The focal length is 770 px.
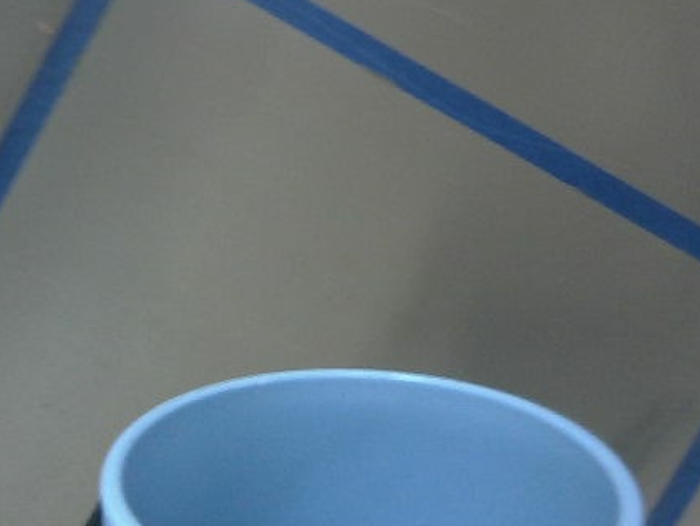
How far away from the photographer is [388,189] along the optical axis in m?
0.25

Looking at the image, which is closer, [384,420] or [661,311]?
[384,420]

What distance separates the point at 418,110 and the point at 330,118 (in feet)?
0.09

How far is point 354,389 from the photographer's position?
157 millimetres

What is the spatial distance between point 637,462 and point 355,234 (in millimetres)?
122

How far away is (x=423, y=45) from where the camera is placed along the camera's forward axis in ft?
0.81

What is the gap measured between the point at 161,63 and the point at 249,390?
0.13 m

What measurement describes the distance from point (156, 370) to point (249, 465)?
10.7cm

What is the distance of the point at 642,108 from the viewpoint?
25.5 centimetres

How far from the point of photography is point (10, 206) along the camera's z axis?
23.7 cm

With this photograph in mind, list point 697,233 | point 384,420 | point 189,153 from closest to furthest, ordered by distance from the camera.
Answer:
point 384,420 → point 189,153 → point 697,233

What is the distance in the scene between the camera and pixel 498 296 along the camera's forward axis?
257mm

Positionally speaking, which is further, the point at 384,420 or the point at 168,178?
the point at 168,178

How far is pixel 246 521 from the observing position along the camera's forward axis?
0.13 m

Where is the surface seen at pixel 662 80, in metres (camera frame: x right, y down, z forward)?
(0.101, -0.059, 0.255)

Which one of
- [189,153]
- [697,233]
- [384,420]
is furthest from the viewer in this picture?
[697,233]

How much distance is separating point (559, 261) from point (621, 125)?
48 millimetres

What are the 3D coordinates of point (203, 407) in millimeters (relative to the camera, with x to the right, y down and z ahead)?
(-29, 28, 151)

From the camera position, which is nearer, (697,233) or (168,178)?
(168,178)

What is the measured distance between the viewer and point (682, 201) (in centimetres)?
26.0

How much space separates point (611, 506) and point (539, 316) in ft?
0.44

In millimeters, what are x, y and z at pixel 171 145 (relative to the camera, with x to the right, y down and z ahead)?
(-57, -37, 240)

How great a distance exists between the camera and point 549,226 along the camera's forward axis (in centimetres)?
25.7
